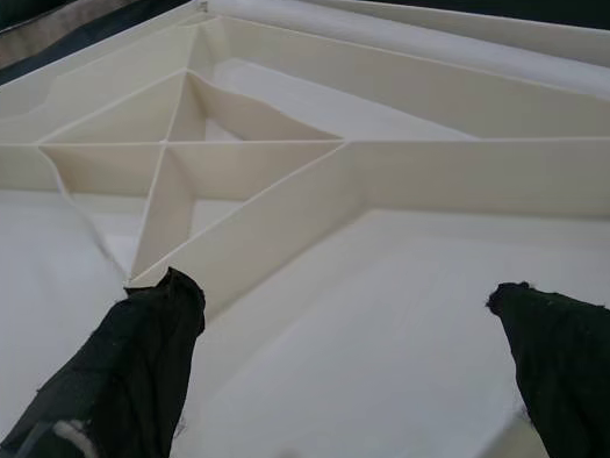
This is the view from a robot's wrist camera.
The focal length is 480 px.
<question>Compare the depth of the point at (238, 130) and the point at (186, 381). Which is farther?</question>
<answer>That's the point at (238, 130).</answer>
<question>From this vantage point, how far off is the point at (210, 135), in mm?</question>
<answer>The depth is 296 millimetres.</answer>
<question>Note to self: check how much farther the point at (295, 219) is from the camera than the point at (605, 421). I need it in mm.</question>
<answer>Something like 131 millimetres.</answer>
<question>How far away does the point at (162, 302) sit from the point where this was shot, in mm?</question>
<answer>Close to 83 millimetres.</answer>
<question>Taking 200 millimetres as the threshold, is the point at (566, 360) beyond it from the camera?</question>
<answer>no</answer>
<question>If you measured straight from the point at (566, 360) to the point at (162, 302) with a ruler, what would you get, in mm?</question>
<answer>~69 millimetres</answer>
